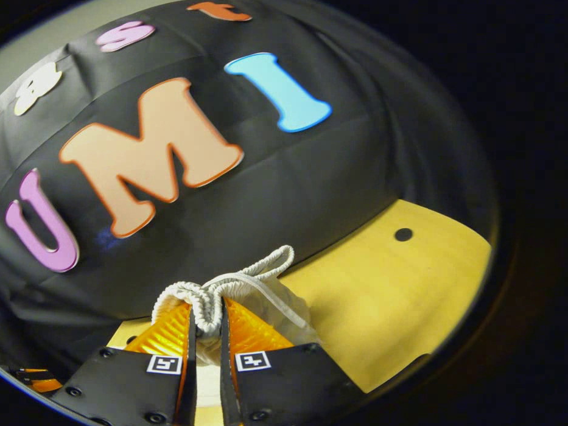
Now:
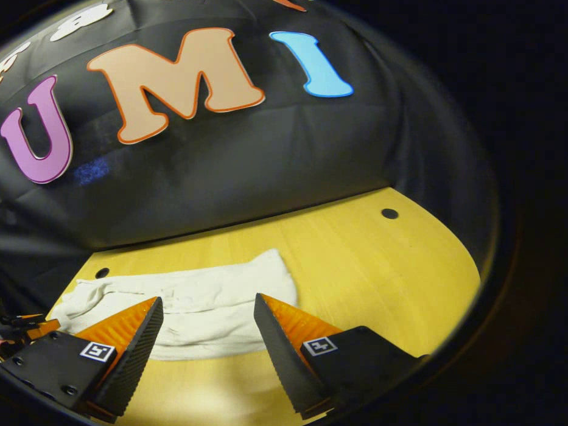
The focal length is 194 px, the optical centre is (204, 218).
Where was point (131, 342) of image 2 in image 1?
on the gripper
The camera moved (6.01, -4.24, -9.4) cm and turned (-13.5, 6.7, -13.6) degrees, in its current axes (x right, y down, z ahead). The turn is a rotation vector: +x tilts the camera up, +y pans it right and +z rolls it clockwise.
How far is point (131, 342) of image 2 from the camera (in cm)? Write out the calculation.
Match in image 1: it moves with the camera, so can't triangulate
Depth ≈ 8.1 cm
